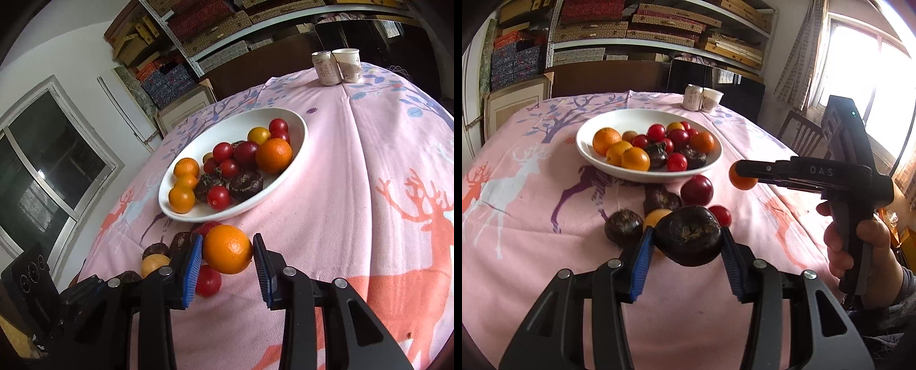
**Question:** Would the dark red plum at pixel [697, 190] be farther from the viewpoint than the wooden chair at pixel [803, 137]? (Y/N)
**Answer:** N

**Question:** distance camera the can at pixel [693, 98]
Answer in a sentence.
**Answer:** The range from the camera to the can at pixel [693, 98] is 54.5 centimeters.

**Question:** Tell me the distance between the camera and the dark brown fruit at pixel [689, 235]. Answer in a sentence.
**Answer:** The dark brown fruit at pixel [689, 235] lies at roughly 10.7 centimeters from the camera.

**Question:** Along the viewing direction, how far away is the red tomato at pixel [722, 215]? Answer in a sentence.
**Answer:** The range from the camera to the red tomato at pixel [722, 215] is 18.6 centimeters.

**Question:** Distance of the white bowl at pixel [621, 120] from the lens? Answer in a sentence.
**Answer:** The camera depth at the white bowl at pixel [621, 120] is 34.2 centimeters.

